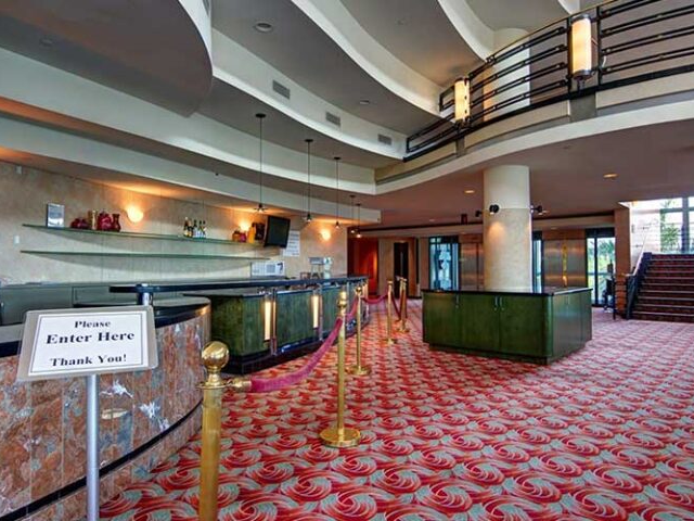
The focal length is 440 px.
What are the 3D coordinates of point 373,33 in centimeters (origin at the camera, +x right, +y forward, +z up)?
(48, 782, 407)

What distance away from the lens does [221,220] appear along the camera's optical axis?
390 inches

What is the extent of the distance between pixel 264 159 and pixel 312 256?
4.68 m

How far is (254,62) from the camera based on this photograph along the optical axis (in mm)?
6773

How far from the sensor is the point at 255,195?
374 inches

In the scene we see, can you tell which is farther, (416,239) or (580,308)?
(416,239)

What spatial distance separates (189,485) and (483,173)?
21.8 ft

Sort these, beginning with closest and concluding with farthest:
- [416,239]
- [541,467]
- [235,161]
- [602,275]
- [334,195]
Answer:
[541,467], [235,161], [334,195], [602,275], [416,239]

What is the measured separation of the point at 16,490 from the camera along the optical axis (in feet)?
7.03

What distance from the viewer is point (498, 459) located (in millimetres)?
3069

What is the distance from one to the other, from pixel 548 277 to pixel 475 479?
14.8 m

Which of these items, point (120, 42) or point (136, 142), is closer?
point (120, 42)

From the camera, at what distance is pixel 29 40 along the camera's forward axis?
14.4 ft

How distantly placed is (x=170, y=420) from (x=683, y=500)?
333 centimetres

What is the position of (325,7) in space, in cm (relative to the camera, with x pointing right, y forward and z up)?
(-33, 692, 400)

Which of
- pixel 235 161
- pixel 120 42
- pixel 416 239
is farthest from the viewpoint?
pixel 416 239

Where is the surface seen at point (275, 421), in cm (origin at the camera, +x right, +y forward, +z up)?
(-62, 388, -142)

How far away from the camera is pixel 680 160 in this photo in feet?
22.1

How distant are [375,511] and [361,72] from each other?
654 cm

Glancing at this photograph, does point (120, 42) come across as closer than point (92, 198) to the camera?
Yes

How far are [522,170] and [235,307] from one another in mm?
5014

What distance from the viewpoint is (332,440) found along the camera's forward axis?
336 cm

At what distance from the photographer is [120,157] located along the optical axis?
6613mm
